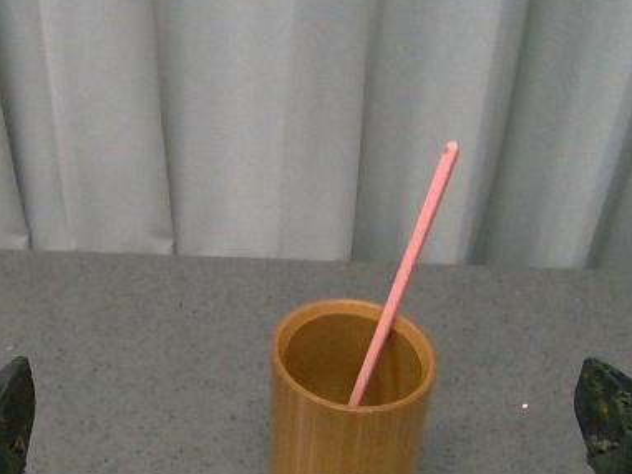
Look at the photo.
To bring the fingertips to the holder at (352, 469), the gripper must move 47 mm to the right, 190 mm down and 140 mm forward.
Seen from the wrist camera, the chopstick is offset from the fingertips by 78 mm to the right.
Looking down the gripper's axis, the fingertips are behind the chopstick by 212 mm.
